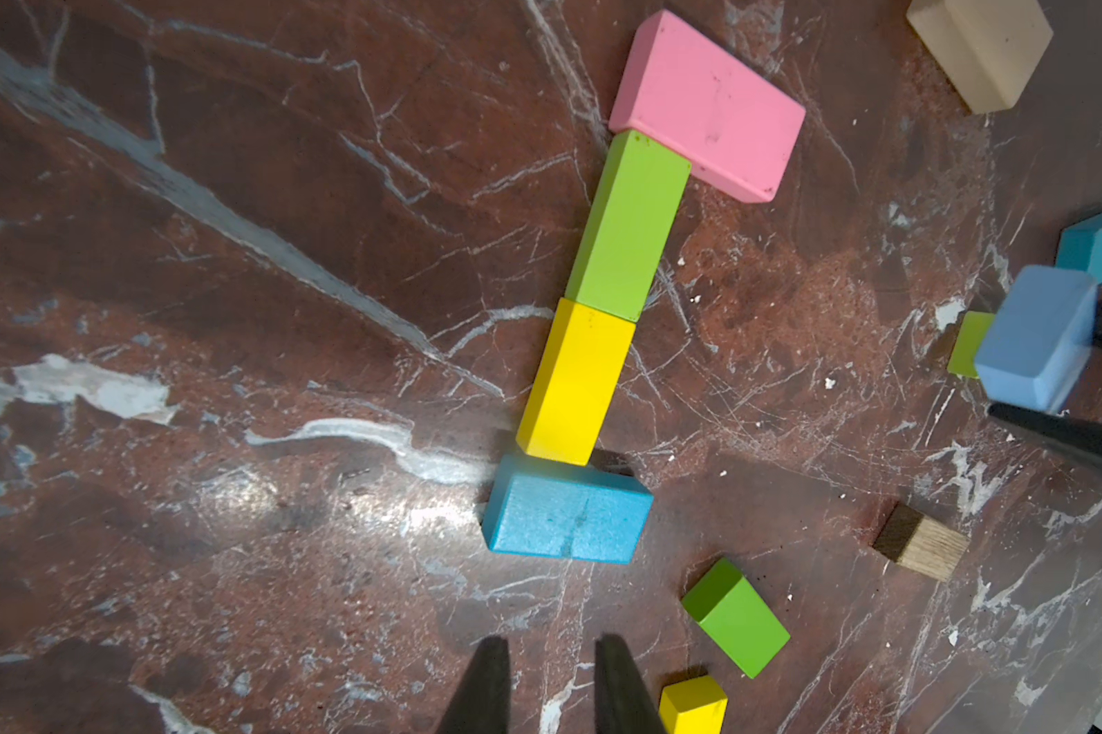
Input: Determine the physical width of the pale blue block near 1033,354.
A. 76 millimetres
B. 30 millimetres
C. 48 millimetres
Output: B
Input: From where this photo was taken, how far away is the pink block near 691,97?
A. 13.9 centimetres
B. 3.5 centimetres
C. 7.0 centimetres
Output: A
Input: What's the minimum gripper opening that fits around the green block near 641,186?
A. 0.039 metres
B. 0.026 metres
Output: B
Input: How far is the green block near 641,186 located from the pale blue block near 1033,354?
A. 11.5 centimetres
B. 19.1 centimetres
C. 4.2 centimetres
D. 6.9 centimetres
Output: A
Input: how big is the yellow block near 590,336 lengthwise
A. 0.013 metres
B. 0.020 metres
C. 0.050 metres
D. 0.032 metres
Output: C
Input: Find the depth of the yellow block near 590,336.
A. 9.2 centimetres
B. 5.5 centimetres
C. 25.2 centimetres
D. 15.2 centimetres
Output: D
